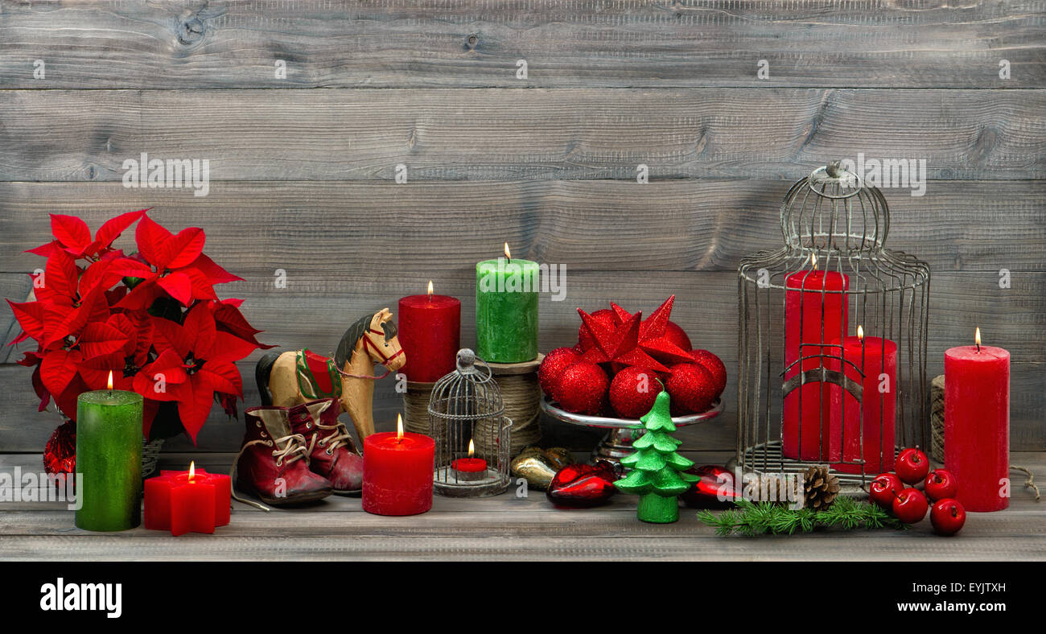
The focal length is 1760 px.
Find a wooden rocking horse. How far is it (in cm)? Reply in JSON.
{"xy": [335, 370], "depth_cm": 196.7}
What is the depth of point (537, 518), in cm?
186.0
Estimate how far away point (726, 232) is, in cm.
206.7
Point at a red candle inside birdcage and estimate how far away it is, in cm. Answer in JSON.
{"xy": [813, 354], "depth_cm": 197.6}
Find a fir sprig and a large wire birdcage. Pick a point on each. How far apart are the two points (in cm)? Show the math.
Fir sprig: pixel (798, 518), depth ≈ 180.9 cm
Large wire birdcage: pixel (832, 338), depth ≈ 196.0 cm
Difference in the image plane ≈ 19.3 cm
Depth difference = 196.0 − 180.9 = 15.1 cm
Total distance = √(difference in the image plane² + depth difference²) = √(19.3² + 15.1²) = 24.5 cm
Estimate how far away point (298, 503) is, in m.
1.880
